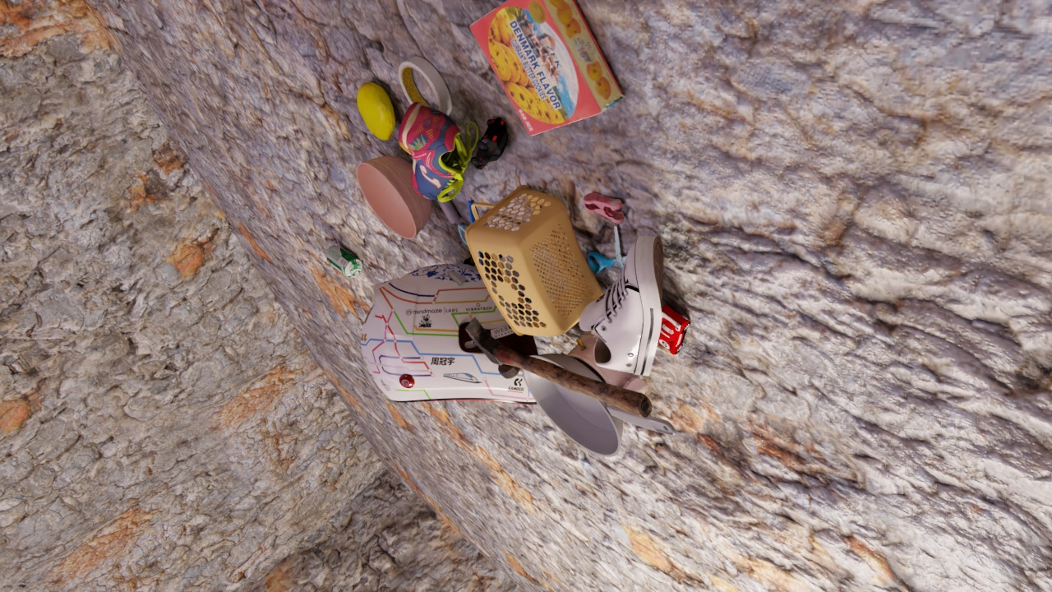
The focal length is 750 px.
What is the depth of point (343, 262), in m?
1.836
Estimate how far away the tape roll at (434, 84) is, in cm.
106.7
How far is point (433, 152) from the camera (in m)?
1.033
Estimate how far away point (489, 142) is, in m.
0.990
